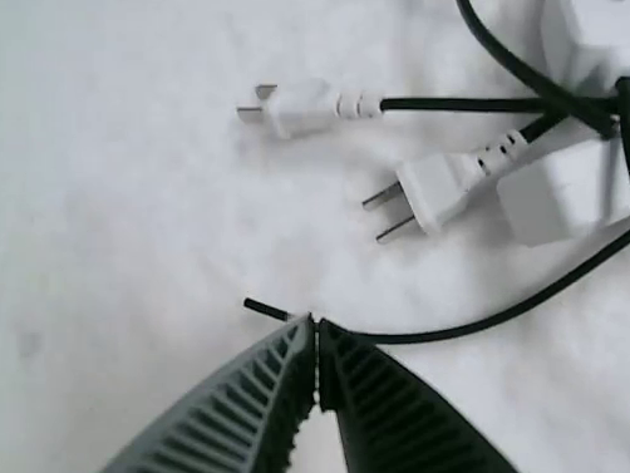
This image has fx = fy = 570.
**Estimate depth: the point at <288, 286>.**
About 6.7in.

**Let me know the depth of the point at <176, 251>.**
About 7.1in.

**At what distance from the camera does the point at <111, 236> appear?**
About 7.4in.

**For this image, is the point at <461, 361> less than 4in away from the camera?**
No.

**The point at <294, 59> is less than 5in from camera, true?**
No.

